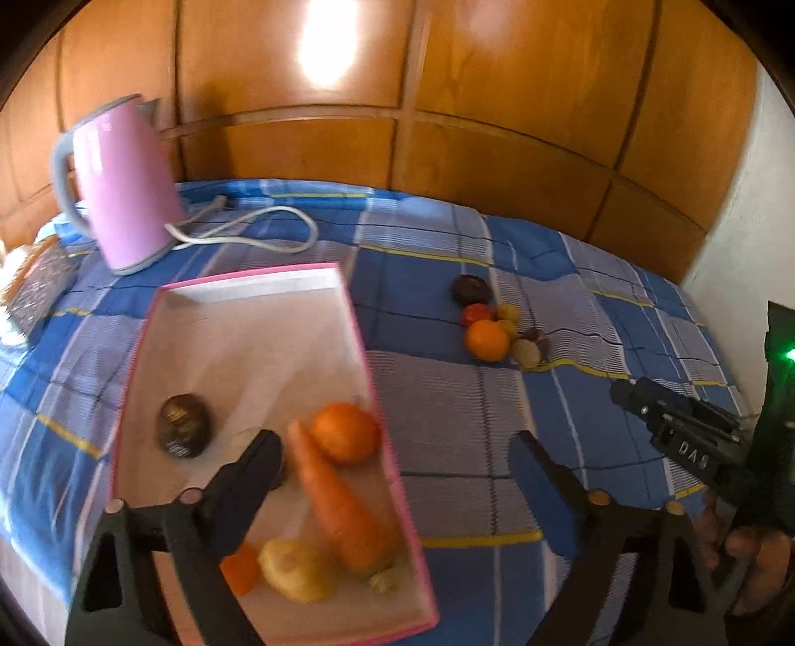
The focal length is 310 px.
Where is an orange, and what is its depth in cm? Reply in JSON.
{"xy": [487, 339], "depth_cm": 25.5}
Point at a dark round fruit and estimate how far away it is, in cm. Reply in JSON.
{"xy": [183, 418], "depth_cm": 16.3}
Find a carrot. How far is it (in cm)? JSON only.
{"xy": [362, 543], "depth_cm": 13.4}
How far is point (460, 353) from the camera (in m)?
0.28
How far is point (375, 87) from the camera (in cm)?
32.1
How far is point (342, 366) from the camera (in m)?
0.24
